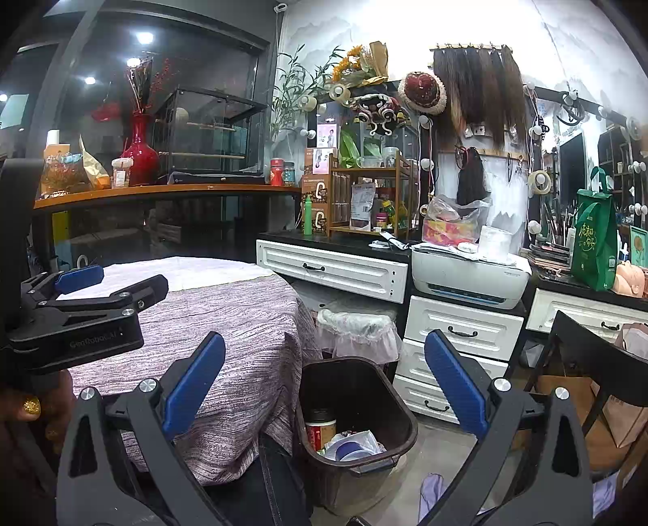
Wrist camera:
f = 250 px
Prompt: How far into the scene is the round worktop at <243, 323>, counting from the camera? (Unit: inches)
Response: 15.8 inches

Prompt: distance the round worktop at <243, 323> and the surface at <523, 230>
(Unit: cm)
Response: 120.6 centimetres

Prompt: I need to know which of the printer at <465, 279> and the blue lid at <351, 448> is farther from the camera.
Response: the printer

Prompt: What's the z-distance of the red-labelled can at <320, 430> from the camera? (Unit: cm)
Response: 51.6 centimetres

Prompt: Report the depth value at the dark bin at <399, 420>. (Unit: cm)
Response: 41.9 centimetres

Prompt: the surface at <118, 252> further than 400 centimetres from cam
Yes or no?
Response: no

